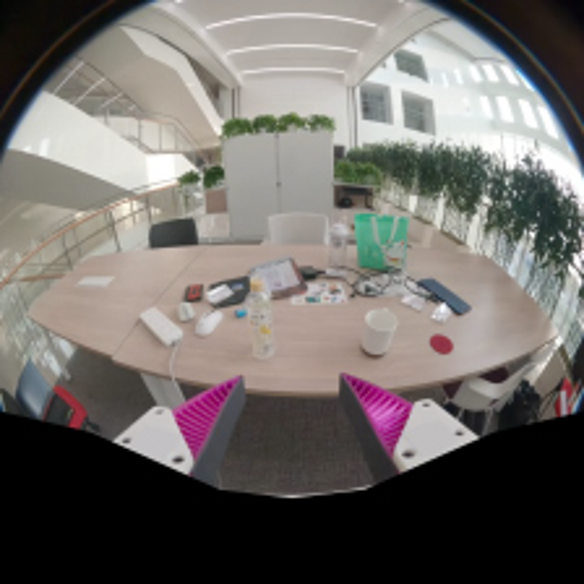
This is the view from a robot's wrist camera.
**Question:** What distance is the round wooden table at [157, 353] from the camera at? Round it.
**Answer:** 0.60 m

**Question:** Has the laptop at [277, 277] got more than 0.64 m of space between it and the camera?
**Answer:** yes

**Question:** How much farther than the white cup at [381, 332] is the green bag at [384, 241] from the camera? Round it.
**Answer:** 0.42 m

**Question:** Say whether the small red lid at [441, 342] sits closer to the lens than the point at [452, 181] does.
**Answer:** yes

